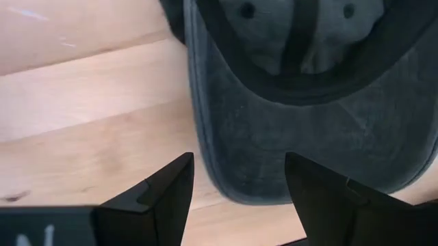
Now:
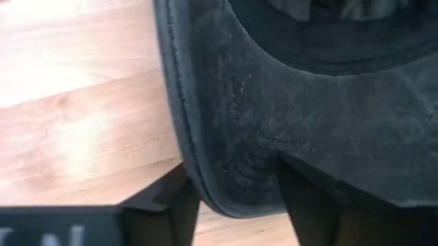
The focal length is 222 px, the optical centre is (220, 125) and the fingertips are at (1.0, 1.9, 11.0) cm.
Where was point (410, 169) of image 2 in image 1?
[357, 167]
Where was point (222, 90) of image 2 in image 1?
[225, 114]
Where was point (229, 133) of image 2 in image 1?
[229, 142]
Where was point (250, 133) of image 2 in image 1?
[244, 143]
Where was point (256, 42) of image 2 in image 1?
[246, 87]
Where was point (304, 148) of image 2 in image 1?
[282, 155]
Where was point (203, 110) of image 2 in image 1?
[213, 125]
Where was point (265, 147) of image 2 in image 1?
[255, 154]
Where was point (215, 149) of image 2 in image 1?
[221, 151]
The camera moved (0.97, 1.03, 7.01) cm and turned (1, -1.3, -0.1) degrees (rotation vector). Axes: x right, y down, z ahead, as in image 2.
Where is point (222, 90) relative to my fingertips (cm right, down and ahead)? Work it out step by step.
Same point in image 1: (225, 114)
Lens distortion: small
Without the rotation = (225, 114) rotated by (-1, 1.3, 0.1) degrees = (230, 118)
Shift in y = 118 - 90 = 28 px
Pixels from centre = 118 - 125 = -7 px
Depth = (focal length * move down - pixels from centre * move ahead) / shift = (222 * 1.03 - (-7) * 7.01) / 28 = (228.66 - (-49.07)) / 28 = 277.73 / 28 = 9.9 cm
Right of the camera = (x - centre x) * depth / focal length = (222 - 220) * 9.9 / 222 = 0.1 cm
Down from the camera = (y - centre y) * depth / focal length = (90 - 125) * 9.9 / 222 = -1.6 cm
Offset = (right, down, depth) - fingertips = (0.1, -1.6, 9.9) - (1.0, 1.9, 11.0) = (-0.9, -3.5, -1.1) cm
Between the fingers? no
